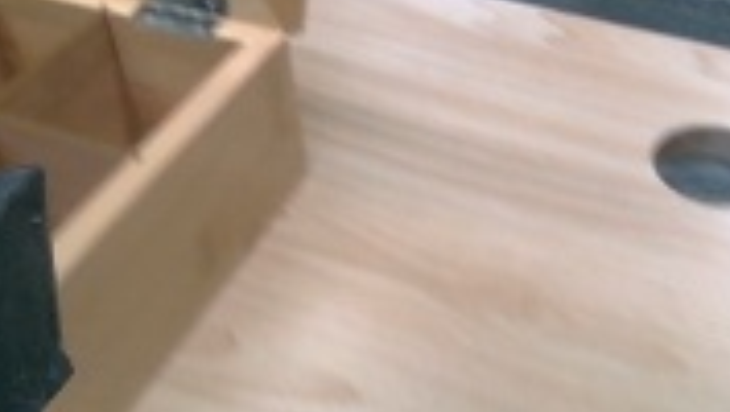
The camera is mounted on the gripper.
From the lens, point (455, 286) is about thirty-four centimetres away.
Point (80, 18) lies at roughly thirty-seven centimetres from the camera.
Of point (373, 146) and point (406, 381), the more remote from the camera is point (373, 146).
In this image, the depth of point (484, 146) is roughly forty centimetres.
From where the picture was taken, point (496, 96) is about forty-two centimetres away.
From the lens, point (369, 302) is about thirty-four centimetres away.
